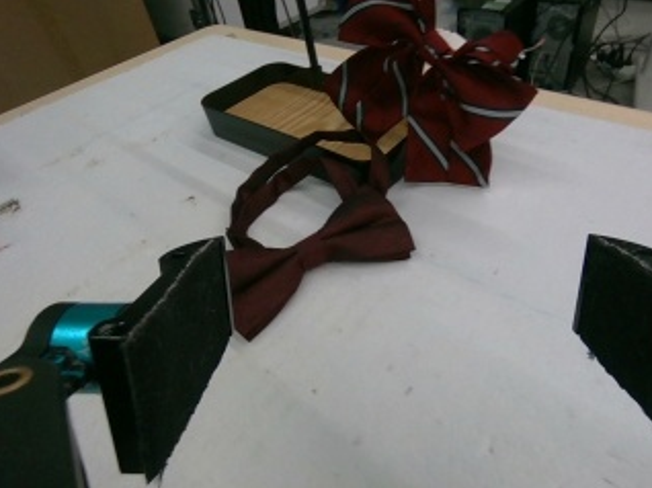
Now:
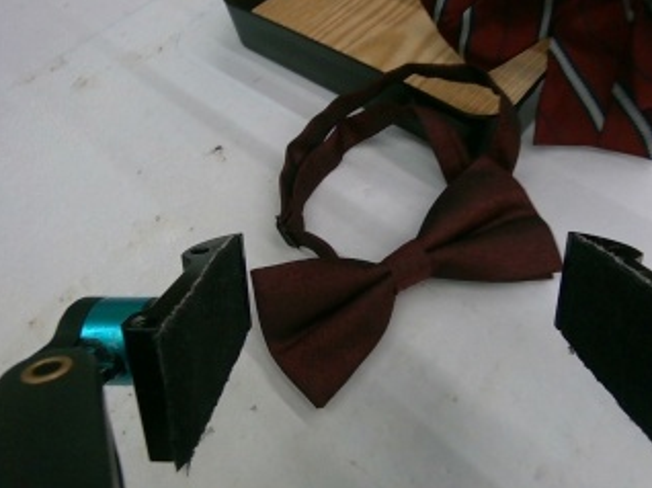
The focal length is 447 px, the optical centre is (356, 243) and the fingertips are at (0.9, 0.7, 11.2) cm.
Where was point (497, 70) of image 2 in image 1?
[381, 139]
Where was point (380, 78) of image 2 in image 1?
[297, 143]
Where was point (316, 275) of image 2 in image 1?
[249, 255]
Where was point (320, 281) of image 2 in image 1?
[251, 259]
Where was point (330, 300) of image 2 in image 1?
[256, 270]
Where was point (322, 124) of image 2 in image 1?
[262, 173]
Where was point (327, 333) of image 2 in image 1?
[254, 290]
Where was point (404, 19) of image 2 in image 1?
[328, 114]
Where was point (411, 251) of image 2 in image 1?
[312, 240]
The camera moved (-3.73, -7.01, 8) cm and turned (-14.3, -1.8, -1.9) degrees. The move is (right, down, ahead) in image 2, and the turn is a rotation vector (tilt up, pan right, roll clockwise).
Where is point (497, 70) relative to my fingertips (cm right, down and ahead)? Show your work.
Same point in image 1: (381, 139)
Lens distortion: small
Without the rotation = (381, 139) rotated by (14.3, 1.8, 1.9) degrees = (404, 12)
Parallax in x = 404 - 497 = -93 px
Pixels from centre = 404 - 356 = 48 px
Depth = (focal length · move right - pixels from centre · move ahead) / parallax = (447 · (-3.73) - 48 · 8) / (-93) = (-1667.31 - 384) / (-93) = -2051.31 / (-93) = 22.1 cm
Right of the camera = (x - centre x) · depth / focal length = (497 - 356) · 22.1 / 447 = 7.0 cm
Down from the camera = (y - centre y) · depth / focal length = (70 - 243) · 22.1 / 447 = -8.6 cm
Offset = (right, down, depth) - fingertips = (7.0, -8.6, 22.1) - (0.9, 0.7, 11.2) = (6.1, -9.3, 10.9) cm
Between the fingers? no
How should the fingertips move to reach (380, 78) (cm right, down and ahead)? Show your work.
Same point in image 1: (297, 143)
Lens distortion: small
Without the rotation = (297, 143) rotated by (14.3, 1.8, 1.9) degrees = (312, 15)
Parallax in x = 312 - 380 = -68 px
Pixels from centre = 312 - 356 = -44 px
Depth = (focal length · move right - pixels from centre · move ahead) / parallax = (447 · (-3.73) - (-44) · 8) / (-68) = (-1667.31 - (-352)) / (-68) = -1315.31 / (-68) = 19.3 cm
Right of the camera = (x - centre x) · depth / focal length = (380 - 356) · 19.3 / 447 = 1.0 cm
Down from the camera = (y - centre y) · depth / focal length = (78 - 243) · 19.3 / 447 = -7.1 cm
Offset = (right, down, depth) - fingertips = (1.0, -7.1, 19.3) - (0.9, 0.7, 11.2) = (0.1, -7.8, 8.1) cm
Between the fingers? no
